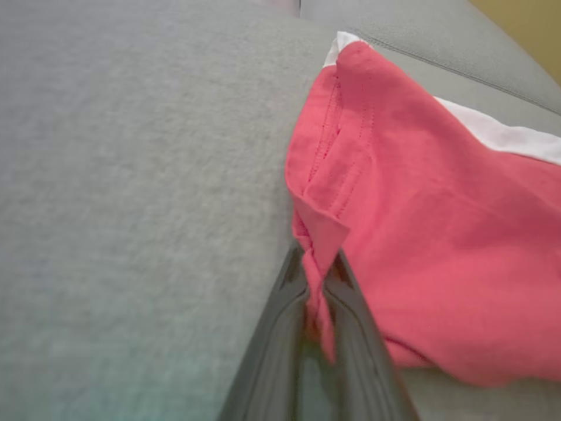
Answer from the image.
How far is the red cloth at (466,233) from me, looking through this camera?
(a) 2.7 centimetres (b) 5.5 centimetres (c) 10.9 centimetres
c
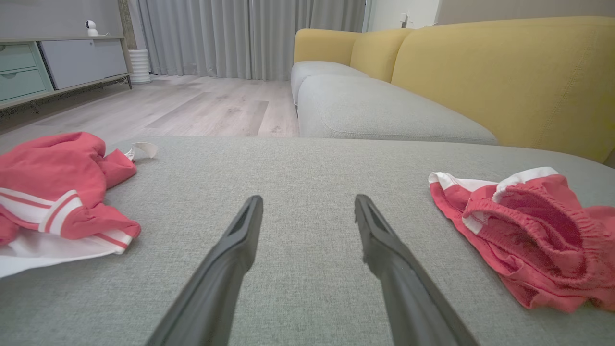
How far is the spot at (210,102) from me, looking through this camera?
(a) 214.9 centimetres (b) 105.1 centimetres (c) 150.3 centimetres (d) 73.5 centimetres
a
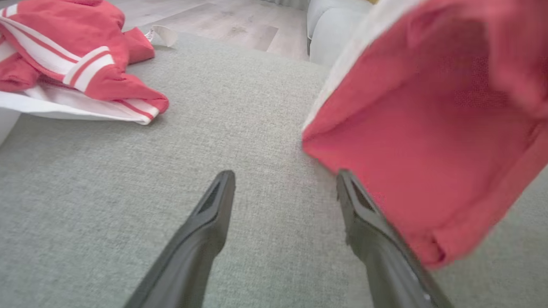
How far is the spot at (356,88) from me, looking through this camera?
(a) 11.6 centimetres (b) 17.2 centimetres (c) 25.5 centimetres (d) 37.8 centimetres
b
